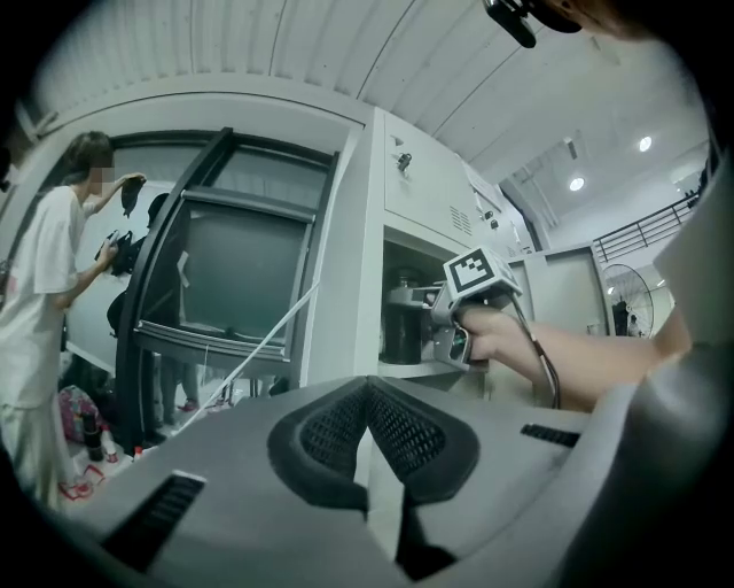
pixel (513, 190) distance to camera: 366.2 centimetres
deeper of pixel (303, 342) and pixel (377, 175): pixel (303, 342)
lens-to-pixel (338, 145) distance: 119.8 centimetres
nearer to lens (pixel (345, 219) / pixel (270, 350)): pixel (345, 219)
